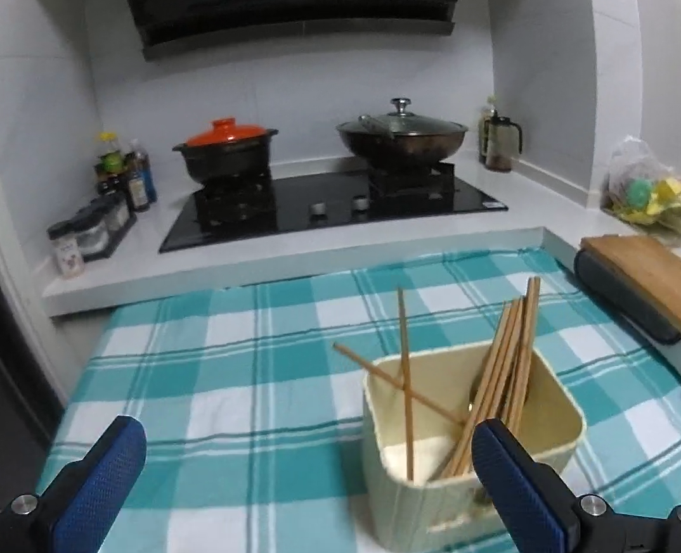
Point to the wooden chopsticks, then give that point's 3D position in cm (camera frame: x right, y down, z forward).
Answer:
[500,372], at (14.4, 8.2, 32.2)

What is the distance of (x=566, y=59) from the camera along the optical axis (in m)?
0.770

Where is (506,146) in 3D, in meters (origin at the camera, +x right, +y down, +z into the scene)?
(0.519, -0.409, 1.098)

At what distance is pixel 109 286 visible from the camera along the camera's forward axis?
2.047 ft

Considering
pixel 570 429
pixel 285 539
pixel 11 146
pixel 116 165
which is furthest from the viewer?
pixel 116 165

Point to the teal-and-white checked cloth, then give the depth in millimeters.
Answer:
[246, 372], 488 millimeters

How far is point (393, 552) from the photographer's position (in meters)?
0.271

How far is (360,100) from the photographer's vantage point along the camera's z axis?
111.1 centimetres

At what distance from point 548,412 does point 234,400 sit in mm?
349

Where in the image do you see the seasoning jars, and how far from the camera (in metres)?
[88,235], 0.694 metres

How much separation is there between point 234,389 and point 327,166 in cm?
85.4

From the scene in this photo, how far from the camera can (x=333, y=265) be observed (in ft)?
2.268

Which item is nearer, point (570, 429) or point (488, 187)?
point (570, 429)

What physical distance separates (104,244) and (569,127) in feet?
3.801

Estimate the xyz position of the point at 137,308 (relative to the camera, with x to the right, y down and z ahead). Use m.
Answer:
(-0.364, 0.052, 0.636)

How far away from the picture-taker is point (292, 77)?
1043 mm

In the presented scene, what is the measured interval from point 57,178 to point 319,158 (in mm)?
755

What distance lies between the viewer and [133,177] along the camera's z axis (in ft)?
3.158

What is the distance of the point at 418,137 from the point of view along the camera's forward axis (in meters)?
0.788

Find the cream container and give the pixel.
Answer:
(468, 460)

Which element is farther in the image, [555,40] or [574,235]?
[555,40]
